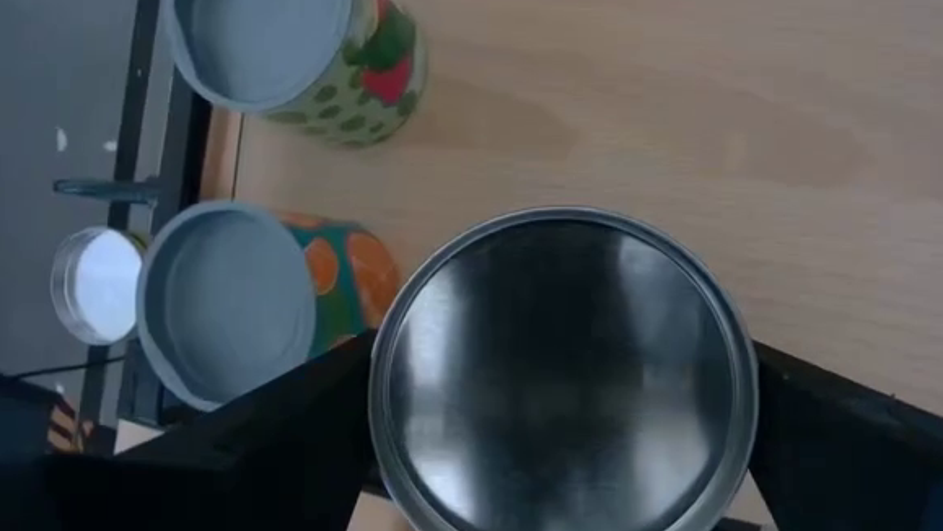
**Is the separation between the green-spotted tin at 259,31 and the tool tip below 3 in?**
No

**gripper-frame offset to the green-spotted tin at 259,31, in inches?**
It's 3.4 in left, 2.7 in up and 3.0 in forward.

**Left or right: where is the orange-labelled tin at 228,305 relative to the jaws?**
Left, I think.

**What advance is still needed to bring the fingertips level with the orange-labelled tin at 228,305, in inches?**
2.0 in ahead.

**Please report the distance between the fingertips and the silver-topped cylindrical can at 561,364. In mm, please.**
approx 21 mm

